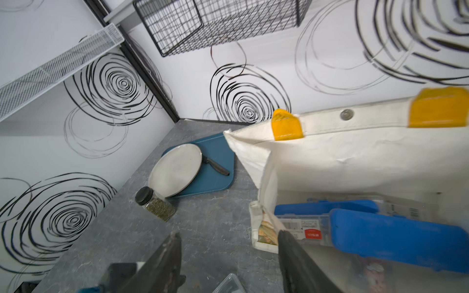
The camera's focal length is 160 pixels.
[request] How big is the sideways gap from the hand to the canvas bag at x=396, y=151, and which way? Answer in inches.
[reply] right by 7.8 in
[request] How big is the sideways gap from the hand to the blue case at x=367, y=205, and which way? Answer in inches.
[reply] right by 8.0 in
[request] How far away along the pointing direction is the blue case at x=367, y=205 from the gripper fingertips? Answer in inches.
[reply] 4.7 in
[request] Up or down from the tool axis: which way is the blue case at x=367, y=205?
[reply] down
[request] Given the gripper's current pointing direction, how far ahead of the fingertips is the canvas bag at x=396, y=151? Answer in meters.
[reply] 0.110 m
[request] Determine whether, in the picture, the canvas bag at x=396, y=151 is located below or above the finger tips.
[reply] above
